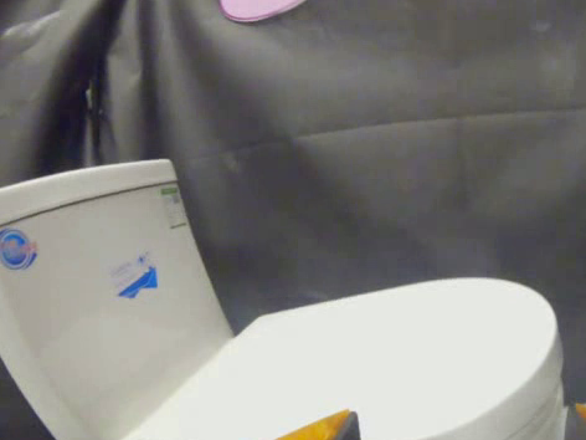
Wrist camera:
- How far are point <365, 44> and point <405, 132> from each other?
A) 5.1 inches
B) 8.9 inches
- B) 8.9 inches
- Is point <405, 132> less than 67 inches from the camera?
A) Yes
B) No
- A) Yes
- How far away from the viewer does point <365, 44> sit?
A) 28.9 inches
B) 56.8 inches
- A) 28.9 inches
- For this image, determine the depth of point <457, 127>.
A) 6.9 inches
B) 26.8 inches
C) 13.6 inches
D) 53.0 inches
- B) 26.8 inches
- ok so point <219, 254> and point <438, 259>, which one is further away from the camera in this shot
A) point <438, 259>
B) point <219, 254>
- B) point <219, 254>
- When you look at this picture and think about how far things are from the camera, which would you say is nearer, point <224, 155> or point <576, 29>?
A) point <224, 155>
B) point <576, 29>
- B) point <576, 29>
